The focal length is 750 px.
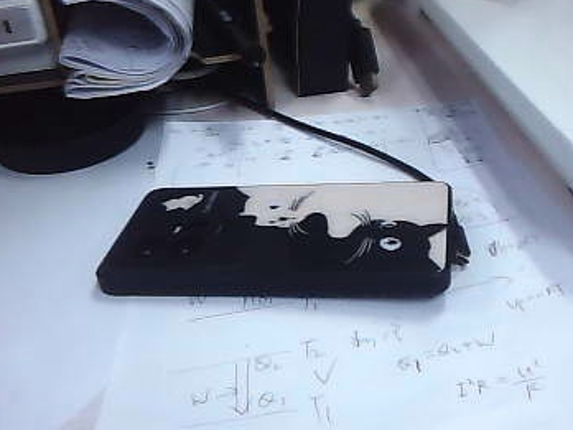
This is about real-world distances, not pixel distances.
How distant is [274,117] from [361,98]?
0.065 m

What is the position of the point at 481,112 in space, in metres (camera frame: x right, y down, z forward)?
(0.129, -0.067, 0.485)

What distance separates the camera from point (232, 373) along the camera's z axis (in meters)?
0.314

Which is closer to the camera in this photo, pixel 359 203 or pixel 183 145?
pixel 359 203

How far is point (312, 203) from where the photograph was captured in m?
0.386

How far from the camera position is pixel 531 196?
0.399m

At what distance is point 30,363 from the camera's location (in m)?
0.333

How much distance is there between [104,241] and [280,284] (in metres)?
0.112

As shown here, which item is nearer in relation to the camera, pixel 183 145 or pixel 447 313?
pixel 447 313

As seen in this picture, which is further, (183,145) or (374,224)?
(183,145)

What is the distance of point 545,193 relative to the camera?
401 mm

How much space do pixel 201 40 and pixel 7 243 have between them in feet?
0.596

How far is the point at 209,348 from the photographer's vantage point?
12.90 inches

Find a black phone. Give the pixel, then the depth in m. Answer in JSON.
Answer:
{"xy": [284, 241], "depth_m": 0.361}

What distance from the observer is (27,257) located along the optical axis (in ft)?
1.307

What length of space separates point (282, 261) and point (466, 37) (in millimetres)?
204

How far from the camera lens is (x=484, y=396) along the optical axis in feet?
0.953

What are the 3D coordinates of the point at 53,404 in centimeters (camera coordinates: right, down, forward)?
(-9.3, 7.6, 31.2)
